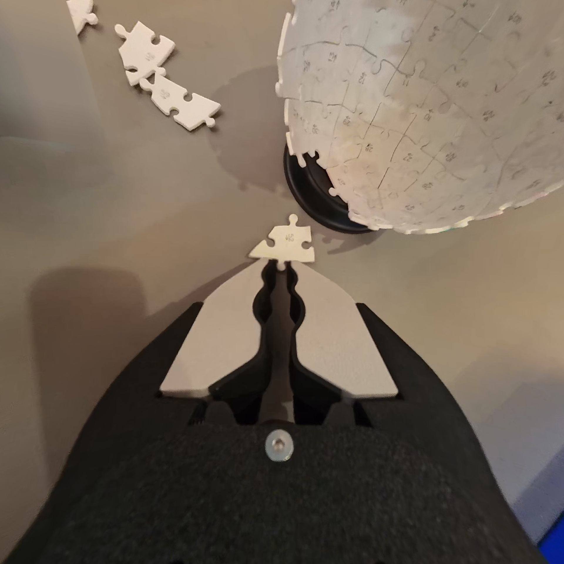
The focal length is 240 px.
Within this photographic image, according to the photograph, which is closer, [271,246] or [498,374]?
[271,246]

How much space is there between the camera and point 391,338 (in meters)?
0.08

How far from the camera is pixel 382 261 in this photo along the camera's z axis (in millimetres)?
161

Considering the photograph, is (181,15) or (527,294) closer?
(181,15)

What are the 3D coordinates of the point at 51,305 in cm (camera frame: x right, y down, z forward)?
(-11.7, 1.2, 12.0)

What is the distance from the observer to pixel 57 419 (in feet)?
0.38

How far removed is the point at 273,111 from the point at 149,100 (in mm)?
76

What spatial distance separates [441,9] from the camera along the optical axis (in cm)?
12.0

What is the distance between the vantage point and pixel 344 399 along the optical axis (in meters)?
0.06

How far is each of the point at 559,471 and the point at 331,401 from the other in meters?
0.23

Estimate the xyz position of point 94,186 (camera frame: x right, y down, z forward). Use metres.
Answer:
(-0.104, -0.053, 0.131)

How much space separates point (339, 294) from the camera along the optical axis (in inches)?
3.89

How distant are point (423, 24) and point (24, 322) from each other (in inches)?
10.10

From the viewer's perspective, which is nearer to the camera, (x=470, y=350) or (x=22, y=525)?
(x=22, y=525)

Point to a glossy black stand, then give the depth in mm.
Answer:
[314, 195], 148 mm

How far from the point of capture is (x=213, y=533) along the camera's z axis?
3.8 cm

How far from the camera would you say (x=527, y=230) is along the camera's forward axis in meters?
0.19

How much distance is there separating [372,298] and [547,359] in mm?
149
